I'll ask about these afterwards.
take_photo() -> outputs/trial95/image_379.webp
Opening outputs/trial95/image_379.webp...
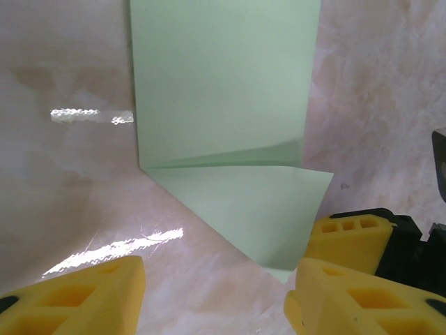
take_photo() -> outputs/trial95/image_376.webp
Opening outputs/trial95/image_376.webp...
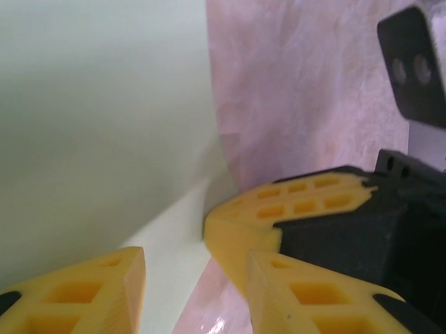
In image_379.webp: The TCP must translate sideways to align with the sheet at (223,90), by 1 millimetre to the right.
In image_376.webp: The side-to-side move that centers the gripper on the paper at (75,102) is 33 millimetres to the left.
